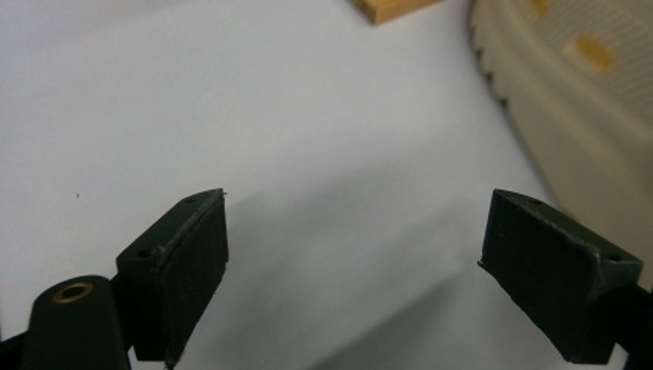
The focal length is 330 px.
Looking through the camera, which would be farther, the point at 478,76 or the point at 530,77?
the point at 478,76

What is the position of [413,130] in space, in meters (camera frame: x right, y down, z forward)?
(0.039, -0.024, 0.147)

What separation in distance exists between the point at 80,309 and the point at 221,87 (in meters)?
0.126

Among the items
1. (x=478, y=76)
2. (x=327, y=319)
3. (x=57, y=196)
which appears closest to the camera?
(x=327, y=319)

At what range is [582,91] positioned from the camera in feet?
0.380

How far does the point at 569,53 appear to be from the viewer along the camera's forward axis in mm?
119

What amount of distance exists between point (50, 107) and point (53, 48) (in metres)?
0.042

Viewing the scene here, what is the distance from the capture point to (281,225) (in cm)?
12.8

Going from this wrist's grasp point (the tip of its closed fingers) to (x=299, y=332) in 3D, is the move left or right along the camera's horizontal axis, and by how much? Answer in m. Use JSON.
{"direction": "left", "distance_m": 0.019}

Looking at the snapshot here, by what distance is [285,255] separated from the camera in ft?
0.402

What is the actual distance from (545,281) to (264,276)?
8.5 centimetres

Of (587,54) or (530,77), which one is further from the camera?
(530,77)

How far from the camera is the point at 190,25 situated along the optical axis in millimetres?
182

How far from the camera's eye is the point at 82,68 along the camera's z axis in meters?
0.169

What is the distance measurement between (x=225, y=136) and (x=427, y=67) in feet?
0.338

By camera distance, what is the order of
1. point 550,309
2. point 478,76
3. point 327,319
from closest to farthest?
point 550,309
point 327,319
point 478,76

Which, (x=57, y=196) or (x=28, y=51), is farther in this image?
(x=28, y=51)

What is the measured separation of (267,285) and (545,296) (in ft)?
0.273

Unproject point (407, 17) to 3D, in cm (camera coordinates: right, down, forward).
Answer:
(4.5, -9.1, 18.2)

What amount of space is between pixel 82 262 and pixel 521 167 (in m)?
0.176

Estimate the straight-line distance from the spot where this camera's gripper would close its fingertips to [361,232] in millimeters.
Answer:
18

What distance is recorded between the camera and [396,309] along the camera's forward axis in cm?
11.4

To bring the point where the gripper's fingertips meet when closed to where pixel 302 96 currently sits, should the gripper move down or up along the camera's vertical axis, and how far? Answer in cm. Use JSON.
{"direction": "up", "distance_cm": 4.8}

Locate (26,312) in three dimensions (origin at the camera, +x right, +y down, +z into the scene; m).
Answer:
(-0.101, 0.043, 0.112)

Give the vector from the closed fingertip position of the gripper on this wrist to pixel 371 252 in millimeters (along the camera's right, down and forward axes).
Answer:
(7, 18, 10)

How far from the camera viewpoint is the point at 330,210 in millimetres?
130

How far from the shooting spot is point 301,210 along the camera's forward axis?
0.131 meters
